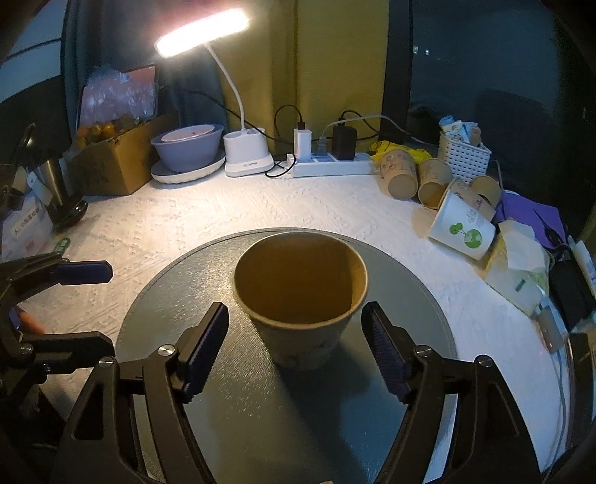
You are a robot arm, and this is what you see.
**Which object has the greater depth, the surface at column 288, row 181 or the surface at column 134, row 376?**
It's the surface at column 288, row 181.

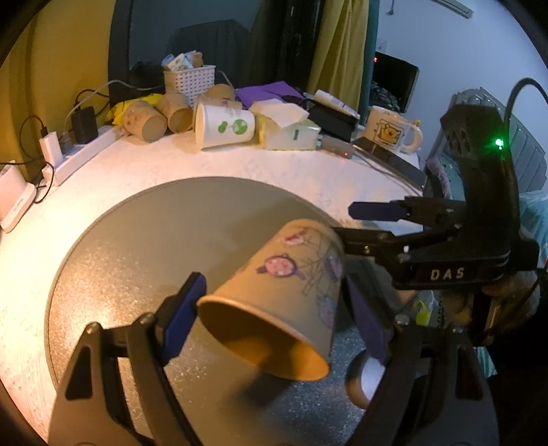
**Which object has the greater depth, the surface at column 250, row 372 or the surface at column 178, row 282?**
It's the surface at column 178, row 282.

